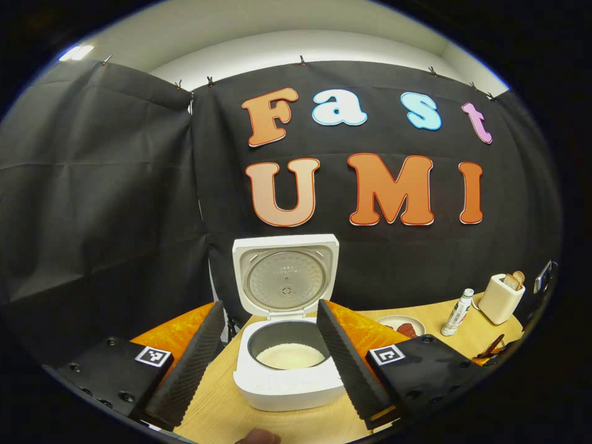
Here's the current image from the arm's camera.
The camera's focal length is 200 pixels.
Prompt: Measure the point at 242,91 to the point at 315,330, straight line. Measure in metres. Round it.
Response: They're about 1.26 metres apart.

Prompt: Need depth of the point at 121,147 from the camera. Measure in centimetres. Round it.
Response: It's roughly 49 centimetres from the lens.

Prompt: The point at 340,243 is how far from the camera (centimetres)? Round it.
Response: About 79 centimetres from the camera.

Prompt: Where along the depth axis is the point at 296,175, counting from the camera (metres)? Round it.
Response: Maybe 0.80 metres.

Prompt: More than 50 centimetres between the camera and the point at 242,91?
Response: yep

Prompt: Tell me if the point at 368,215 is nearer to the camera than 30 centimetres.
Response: nope

